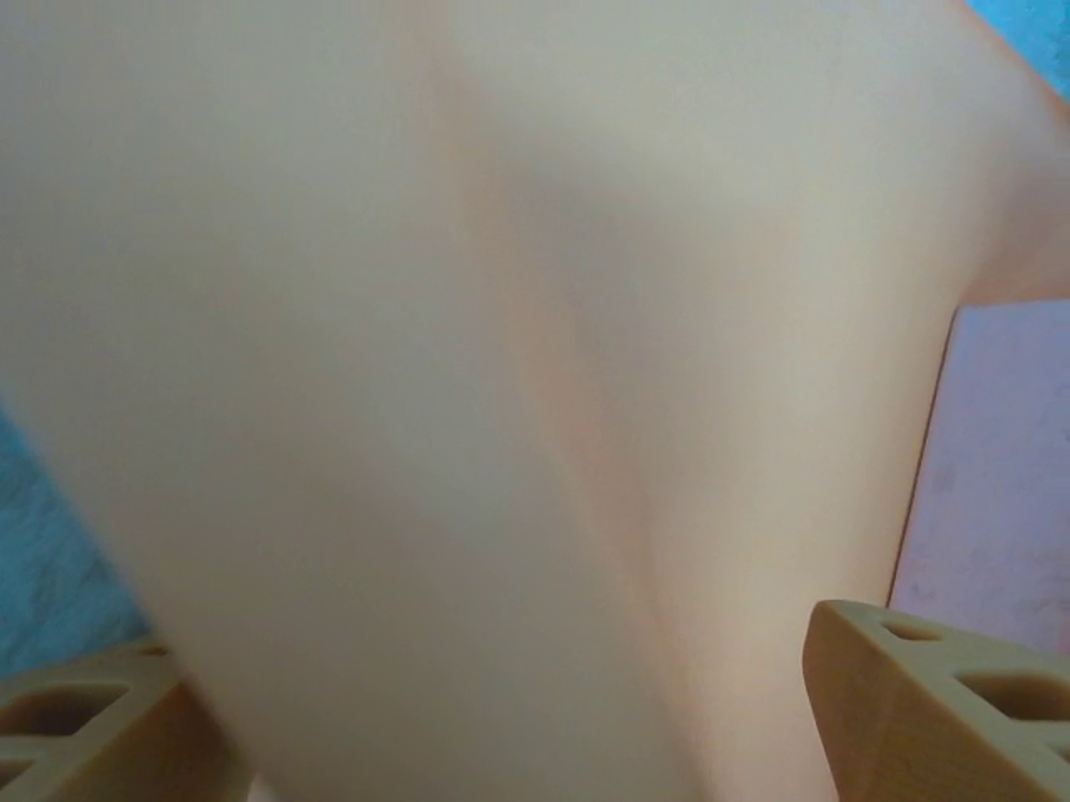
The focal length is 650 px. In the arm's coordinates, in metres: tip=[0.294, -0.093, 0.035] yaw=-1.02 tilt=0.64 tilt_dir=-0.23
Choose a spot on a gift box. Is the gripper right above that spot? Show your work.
Gift box: at (1003, 468)
Going straight down, the gripper lands at: (512, 618)
Offset right in the image ≈ 0.116 m
Offset up in the image ≈ 0.018 m
Image right, in the arm's axes = (cos(yaw), sin(yaw)) = (cos(-1.02), sin(-1.02)) = (0.523, -0.852)
Image up, in the arm's axes = (-sin(yaw), cos(yaw)) = (0.852, 0.523)
Move = offset right * image right + offset up * image up = 0.116 * (0.523, -0.852) + 0.018 * (0.852, 0.523) = (0.076, -0.089) m
Target = tip + move = (0.294, -0.093) + (0.076, -0.089) = (0.370, -0.182) m
Length of the move = sqrt(0.076^2 + (-0.089)^2) = 0.117 m
Lined up (within 0.02 m)? 0.117 >= 0.02, so no
